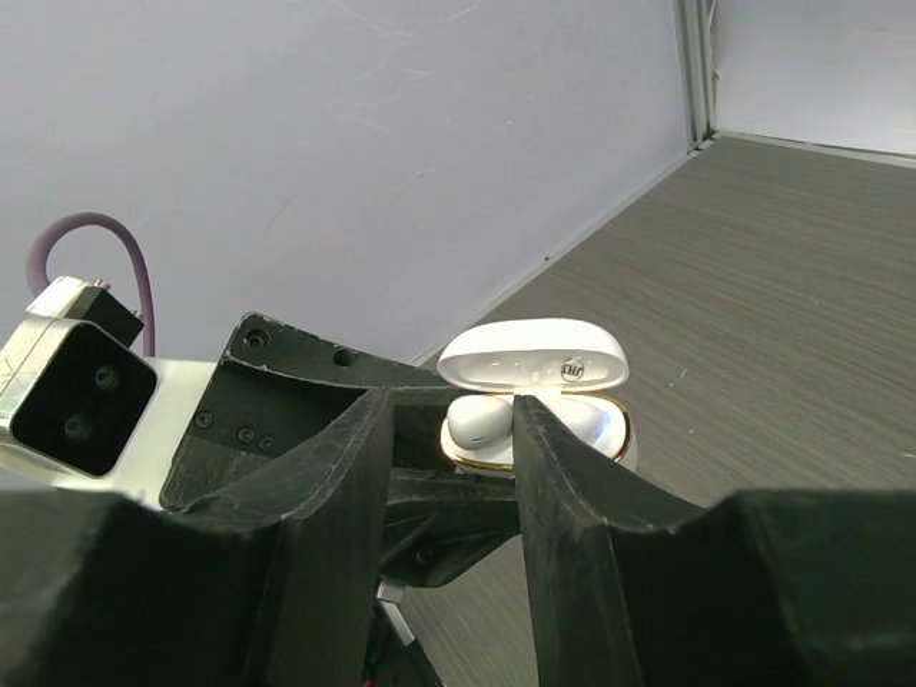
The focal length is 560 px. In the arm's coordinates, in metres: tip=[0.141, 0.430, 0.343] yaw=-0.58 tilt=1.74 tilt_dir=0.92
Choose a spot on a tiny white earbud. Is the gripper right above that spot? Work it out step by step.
Tiny white earbud: at (478, 418)
Where the gripper would land: (465, 437)
Error right in the picture ≈ 0.005 m
Error up in the picture ≈ 0.003 m
Picture right, in the arm's axes = (cos(yaw), sin(yaw)) = (cos(-0.58), sin(-0.58)) = (0.836, -0.548)
Picture up, in the arm's axes = (-sin(yaw), cos(yaw)) = (0.548, 0.836)
Move = error right × picture right + error up × picture up = 0.005 × (0.836, -0.548) + 0.003 × (0.548, 0.836) = (0.006, 0.000) m
Goal = tip + move = (0.141, 0.430) + (0.006, 0.000) = (0.147, 0.430) m
Length of the move = √(0.006² + 0.000²) = 0.006 m
Lined up (within 0.02 m)? 0.006 < 0.02, so yes
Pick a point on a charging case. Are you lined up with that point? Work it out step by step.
Charging case: at (541, 358)
Where the gripper would land: (465, 437)
Error right in the picture ≈ 0.026 m
Error up in the picture ≈ 0.010 m
Picture right, in the arm's axes = (cos(yaw), sin(yaw)) = (cos(-0.58), sin(-0.58)) = (0.836, -0.548)
Picture up, in the arm's axes = (-sin(yaw), cos(yaw)) = (0.548, 0.836)
Move = error right × picture right + error up × picture up = 0.026 × (0.836, -0.548) + 0.010 × (0.548, 0.836) = (0.027, -0.006) m
Goal = tip + move = (0.141, 0.430) + (0.027, -0.006) = (0.168, 0.424) m
Length of the move = √(0.027² + (-0.006)²) = 0.028 m
Lined up (within 0.02 m)? 0.028 ≥ 0.02, so no
